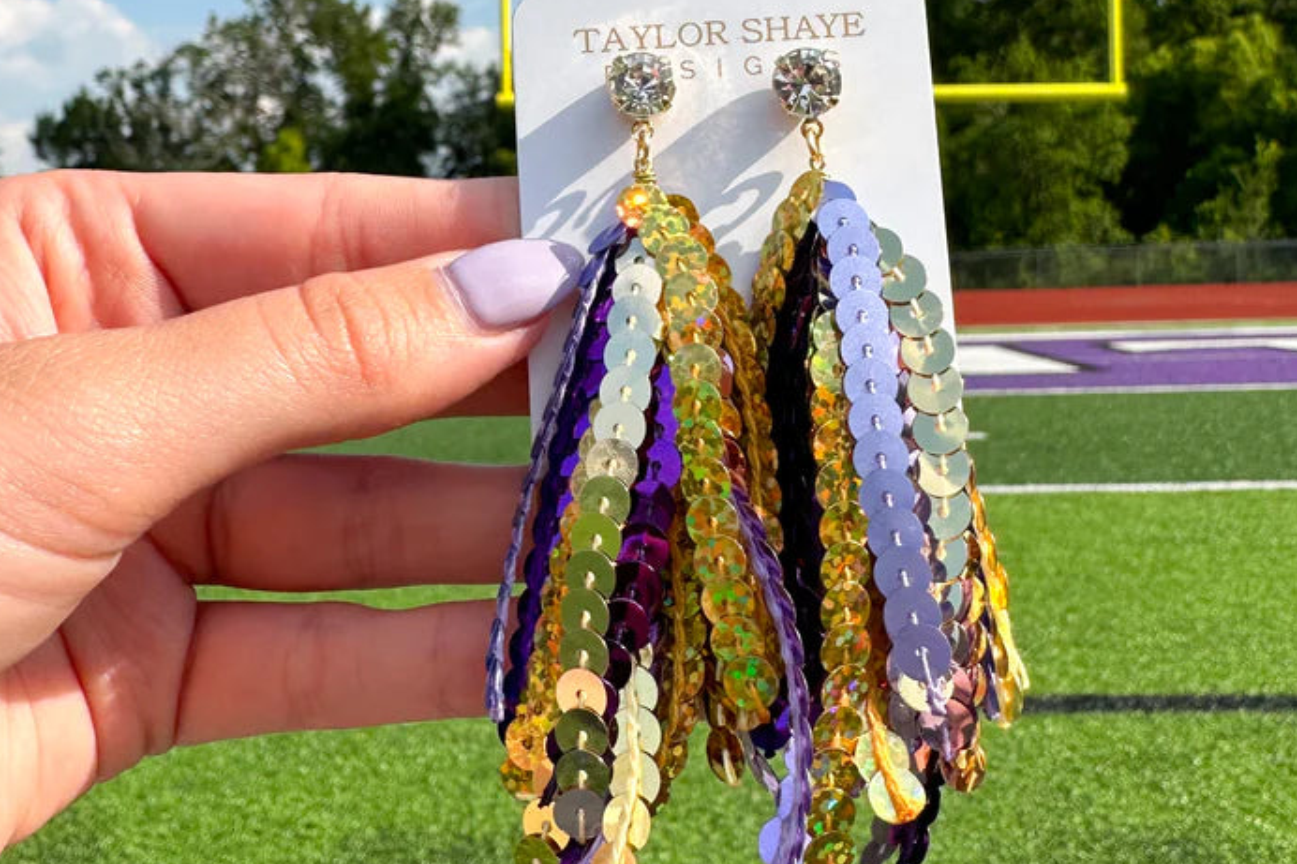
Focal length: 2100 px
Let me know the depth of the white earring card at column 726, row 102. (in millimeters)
about 263 millimeters

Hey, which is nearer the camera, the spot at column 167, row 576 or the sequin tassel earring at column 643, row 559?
the sequin tassel earring at column 643, row 559

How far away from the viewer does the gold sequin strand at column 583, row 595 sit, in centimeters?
about 22.6 centimeters

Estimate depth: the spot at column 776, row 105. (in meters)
about 0.262 meters

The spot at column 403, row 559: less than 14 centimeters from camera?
no

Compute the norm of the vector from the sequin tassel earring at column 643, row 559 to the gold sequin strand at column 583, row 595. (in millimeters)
about 16 millimeters

